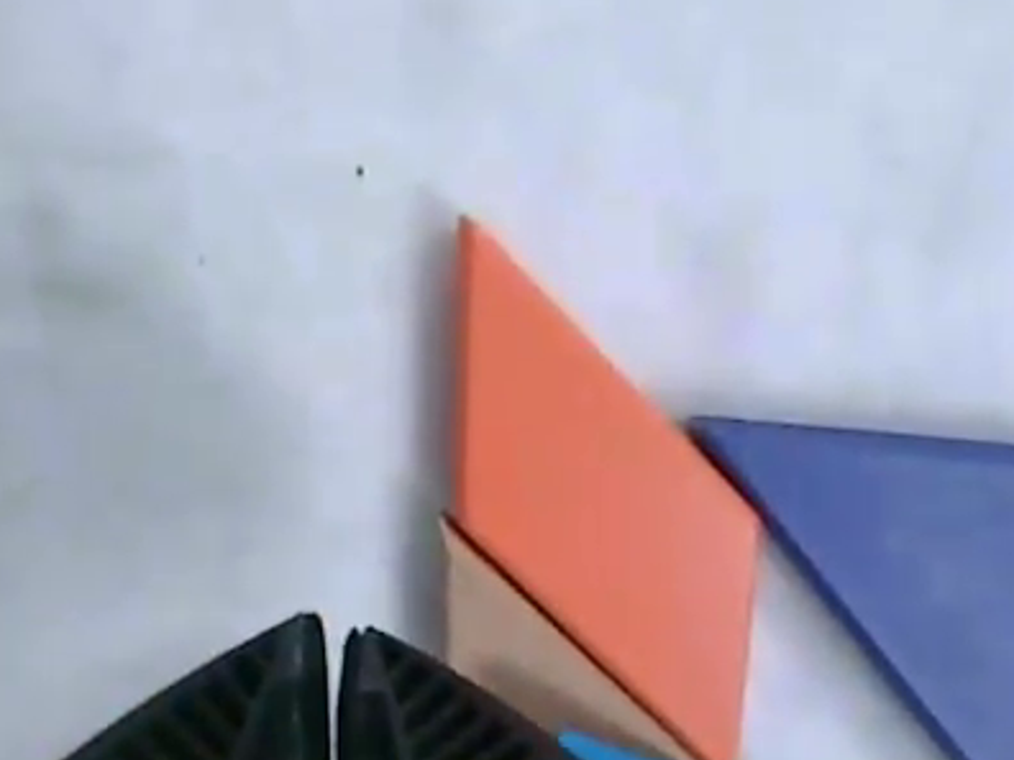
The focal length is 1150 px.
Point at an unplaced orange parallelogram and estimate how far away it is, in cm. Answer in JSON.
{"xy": [597, 510], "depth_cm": 13.1}
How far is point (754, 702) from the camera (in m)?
0.146
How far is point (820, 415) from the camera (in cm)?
13.4
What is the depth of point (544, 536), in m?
0.132
